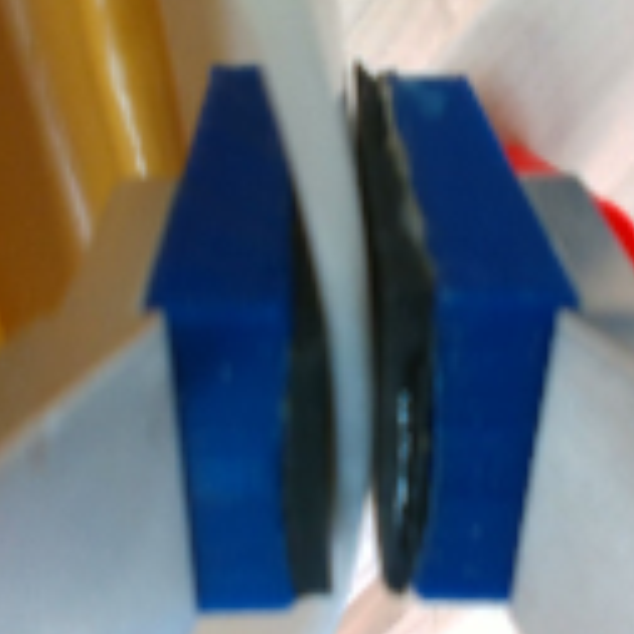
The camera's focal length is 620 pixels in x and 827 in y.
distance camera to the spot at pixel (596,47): 12.1in.
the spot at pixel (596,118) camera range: 12.7in.
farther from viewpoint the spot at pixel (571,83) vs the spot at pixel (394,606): The spot at pixel (394,606).
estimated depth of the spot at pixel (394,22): 11.7in.
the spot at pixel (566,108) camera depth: 12.5in.
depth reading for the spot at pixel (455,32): 11.9in.
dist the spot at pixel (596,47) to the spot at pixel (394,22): 4.0in.
